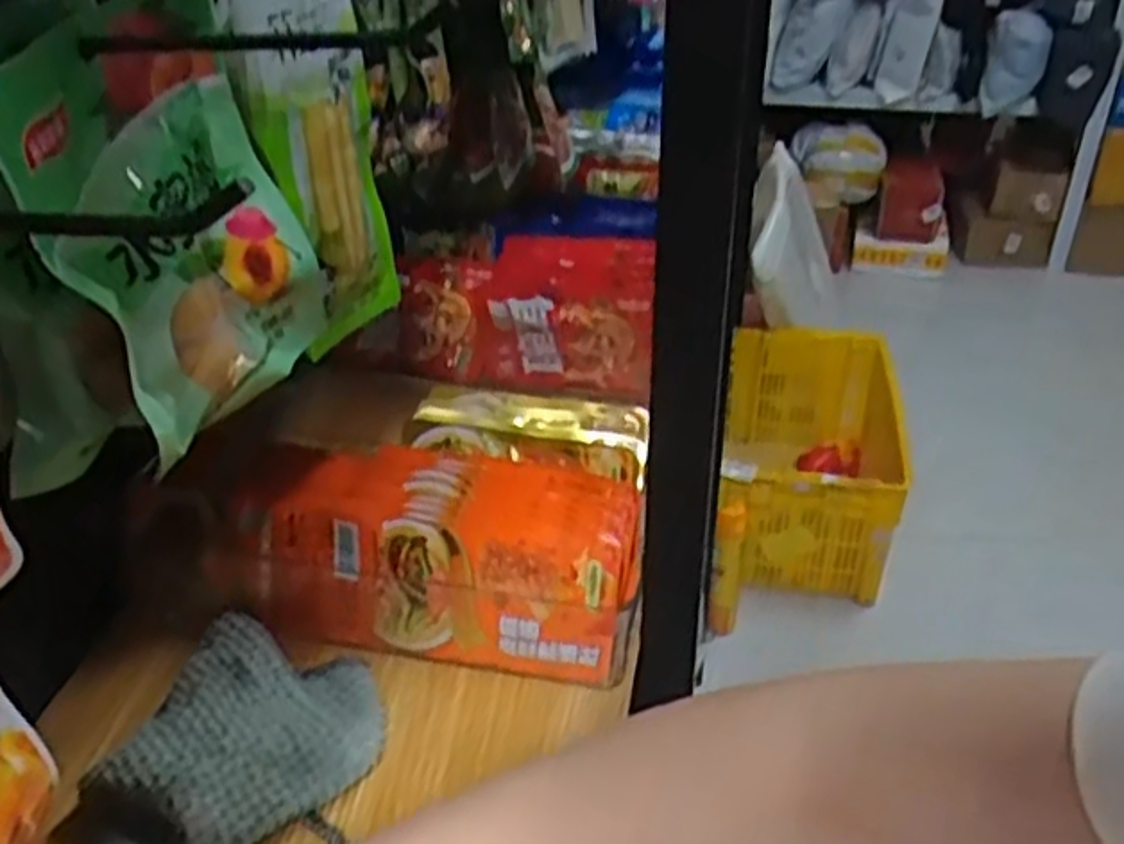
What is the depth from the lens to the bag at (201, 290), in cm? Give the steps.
Opposite edges: (122, 127), (268, 387)
Physical size parallel to the image plane ≈ 12.1 cm
Size in pixels = sqrt((268 - 122)^2 + (387 - 127)^2) = 298 px
Focal length ≈ 1000 px
Distance = focal length * physical size / size in pixels = 1000 * 12.1 / 298 = 40.6 cm
